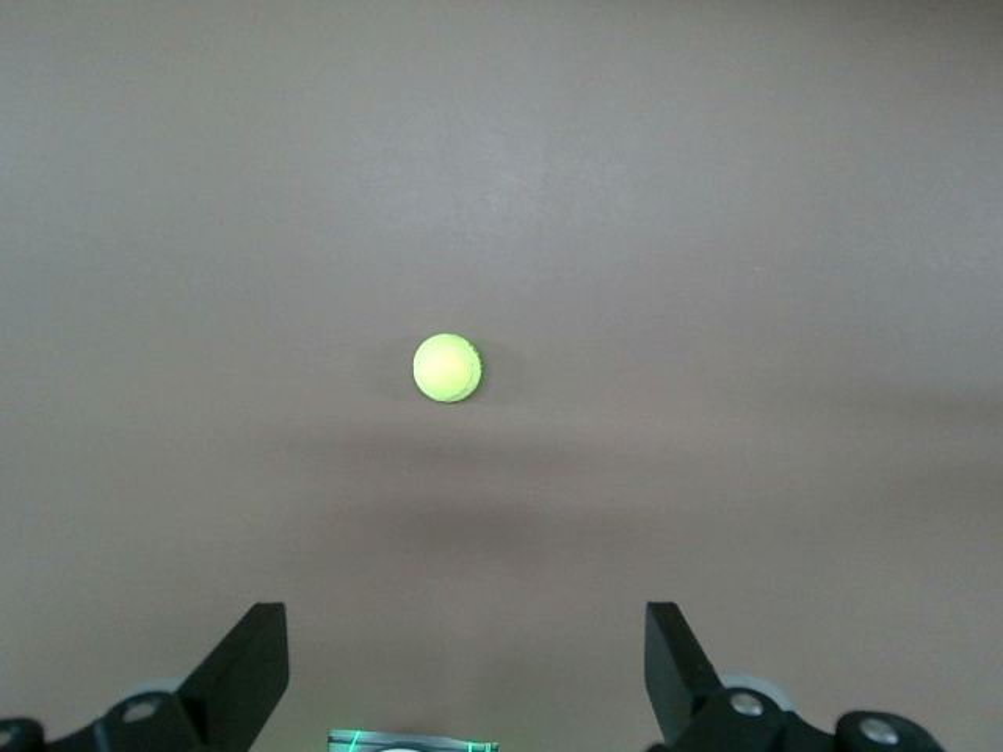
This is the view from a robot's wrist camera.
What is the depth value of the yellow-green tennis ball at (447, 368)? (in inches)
approximately 22.3 inches
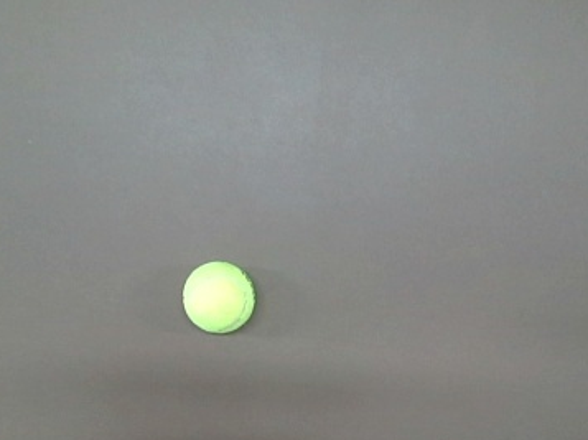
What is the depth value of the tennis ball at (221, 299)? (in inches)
approximately 22.3 inches
